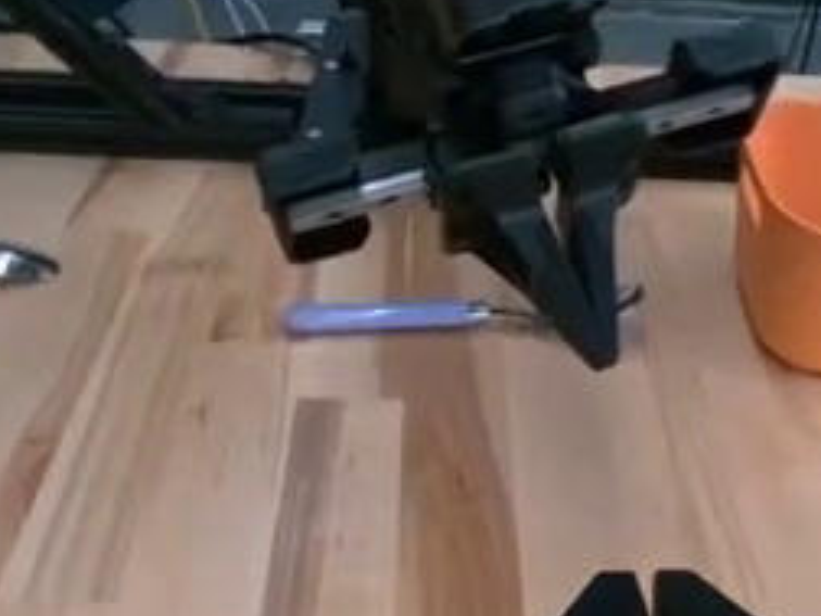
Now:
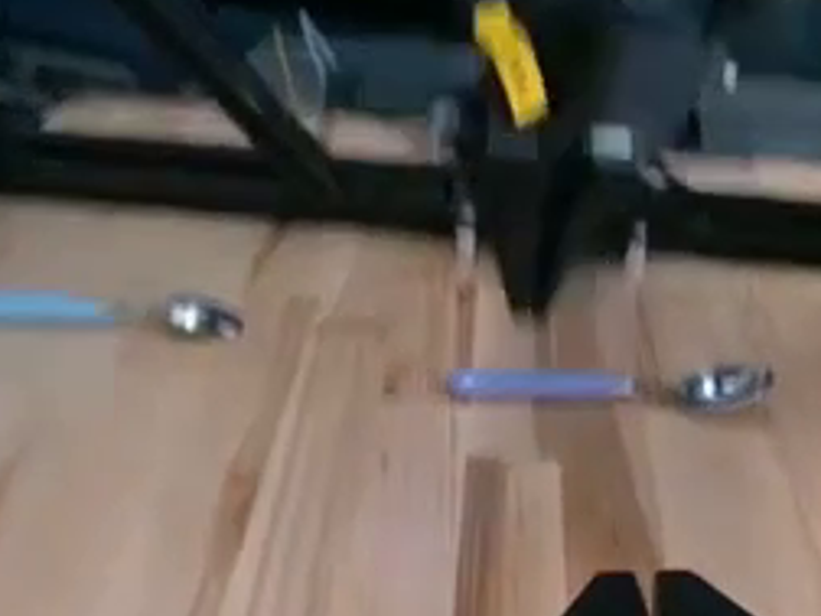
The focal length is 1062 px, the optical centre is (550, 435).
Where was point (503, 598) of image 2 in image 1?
[324, 551]
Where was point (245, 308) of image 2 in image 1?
[63, 250]
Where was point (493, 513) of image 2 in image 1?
[322, 460]
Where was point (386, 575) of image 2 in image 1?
[191, 536]
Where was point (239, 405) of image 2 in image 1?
[43, 356]
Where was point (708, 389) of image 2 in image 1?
hidden
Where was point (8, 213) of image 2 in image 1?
out of view
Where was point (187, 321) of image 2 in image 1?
out of view
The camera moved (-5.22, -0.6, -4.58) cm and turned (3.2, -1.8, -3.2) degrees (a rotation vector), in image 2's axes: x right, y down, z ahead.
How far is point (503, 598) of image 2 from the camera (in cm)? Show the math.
In image 1: (324, 551)
Lens distortion: small
With the camera's turn undone = (324, 551) rotated by (-3.2, 1.8, 3.2) degrees = (349, 599)
Disparity in x = 349 - 503 = -154 px
Pixels from centre = 349 - 550 = -201 px
Depth = (focal length * move right - pixels from centre * move ahead) / disparity = (1062 * (-5.22) - (-201) * (-4.58)) / (-154) = (-5543.64 - 920.58) / (-154) = -6464.22 / (-154) = 42.0 cm
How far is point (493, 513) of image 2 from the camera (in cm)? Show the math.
In image 1: (322, 460)
Lens distortion: small
With the camera's turn undone = (322, 460) rotated by (-3.2, 1.8, 3.2) degrees = (353, 507)
Disparity in x = 353 - 493 = -140 px
Pixels from centre = 353 - 550 = -197 px
Depth = (focal length * move right - pixels from centre * move ahead) / disparity = (1062 * (-5.22) - (-197) * (-4.58)) / (-140) = (-5543.64 - 902.26) / (-140) = -6445.9 / (-140) = 46.0 cm
